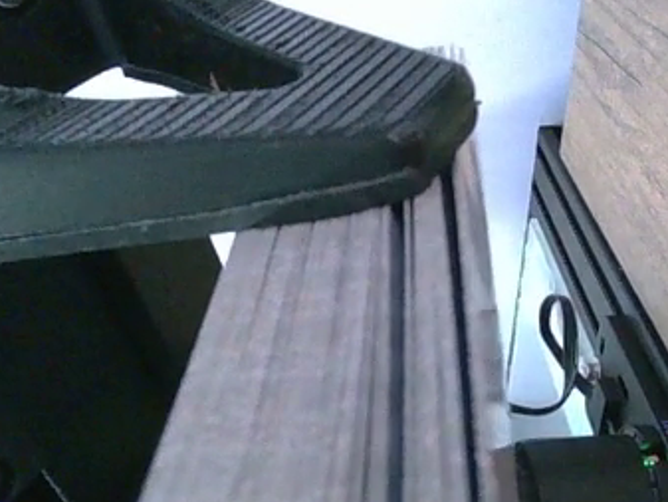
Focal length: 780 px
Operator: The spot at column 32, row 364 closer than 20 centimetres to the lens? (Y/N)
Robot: Y
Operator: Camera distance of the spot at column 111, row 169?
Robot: approximately 7 centimetres
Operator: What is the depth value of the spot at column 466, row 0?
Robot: approximately 51 centimetres
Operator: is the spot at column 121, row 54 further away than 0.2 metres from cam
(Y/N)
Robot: N
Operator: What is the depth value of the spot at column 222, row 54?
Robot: approximately 9 centimetres
